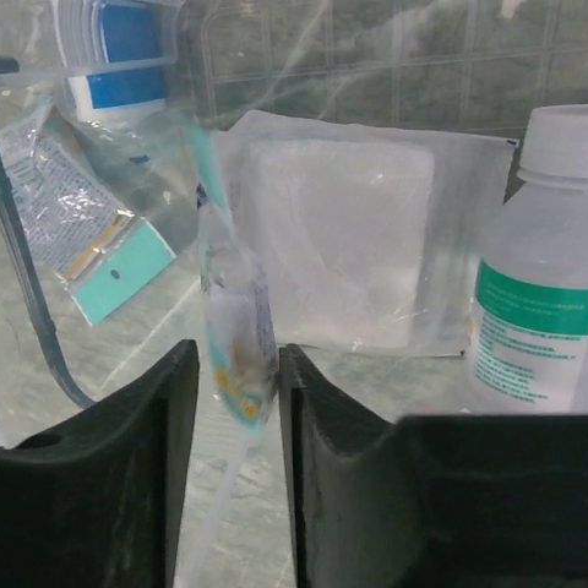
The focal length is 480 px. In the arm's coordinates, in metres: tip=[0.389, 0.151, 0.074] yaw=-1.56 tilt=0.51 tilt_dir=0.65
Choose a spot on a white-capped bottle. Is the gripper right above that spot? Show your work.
White-capped bottle: pixel (557, 287)
Spot straight below the gripper: (292, 274)
Offset right in the picture ≈ 0.084 m
Offset up in the picture ≈ 0.024 m (as if seen from straight overhead; perspective puts the point's pixel below the landing spot)
Picture right, in the arm's axes = (cos(yaw), sin(yaw)) = (cos(-1.56), sin(-1.56)) = (0.011, -1.000)
Picture up, in the arm's axes = (-sin(yaw), cos(yaw)) = (1.000, 0.011)
Move = offset right × picture right + offset up × picture up = 0.084 × (0.011, -1.000) + 0.024 × (1.000, 0.011) = (0.025, -0.084) m
Goal = tip + move = (0.389, 0.151) + (0.025, -0.084) = (0.414, 0.067) m
Distance to move = √(0.025² + (-0.084)²) = 0.088 m
Lined up (within 0.02 m)? 0.088 ≥ 0.02, so no
